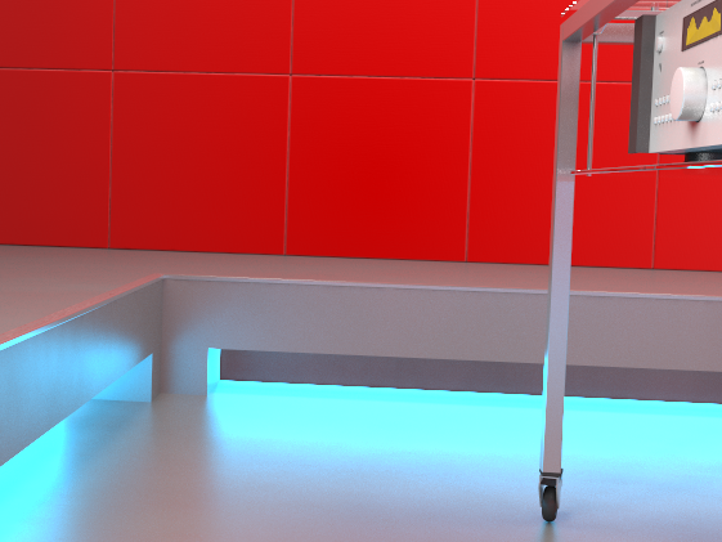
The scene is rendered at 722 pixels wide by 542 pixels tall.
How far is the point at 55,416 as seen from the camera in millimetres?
1588

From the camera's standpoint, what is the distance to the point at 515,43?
10.2ft

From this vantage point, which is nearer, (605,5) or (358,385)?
(605,5)

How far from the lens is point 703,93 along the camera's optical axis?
1008mm

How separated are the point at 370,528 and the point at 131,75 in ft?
6.42

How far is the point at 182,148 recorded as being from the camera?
3.15m

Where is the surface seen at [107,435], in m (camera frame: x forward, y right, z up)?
(1.98, -0.44, -0.29)

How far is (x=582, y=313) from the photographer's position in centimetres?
237

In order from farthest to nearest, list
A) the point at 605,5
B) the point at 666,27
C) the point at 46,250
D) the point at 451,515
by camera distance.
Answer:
the point at 46,250 > the point at 451,515 > the point at 605,5 > the point at 666,27

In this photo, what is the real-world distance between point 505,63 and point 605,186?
1.40 feet

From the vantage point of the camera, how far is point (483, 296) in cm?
237

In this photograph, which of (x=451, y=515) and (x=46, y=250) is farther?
(x=46, y=250)

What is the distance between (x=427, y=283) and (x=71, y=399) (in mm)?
934

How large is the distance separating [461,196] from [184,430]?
4.41ft

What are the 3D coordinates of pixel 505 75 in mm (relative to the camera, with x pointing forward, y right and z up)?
(3129, 388, 531)

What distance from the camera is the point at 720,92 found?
0.97 meters

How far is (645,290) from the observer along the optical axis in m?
2.48

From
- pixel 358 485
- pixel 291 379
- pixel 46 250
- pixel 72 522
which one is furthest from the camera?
pixel 46 250

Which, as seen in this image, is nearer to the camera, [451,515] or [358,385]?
[451,515]

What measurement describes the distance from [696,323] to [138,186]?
5.12 feet

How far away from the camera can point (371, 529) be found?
1518mm

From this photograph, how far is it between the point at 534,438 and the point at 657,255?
1.19m

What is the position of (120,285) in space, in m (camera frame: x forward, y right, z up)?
(2.13, -0.45, -0.03)
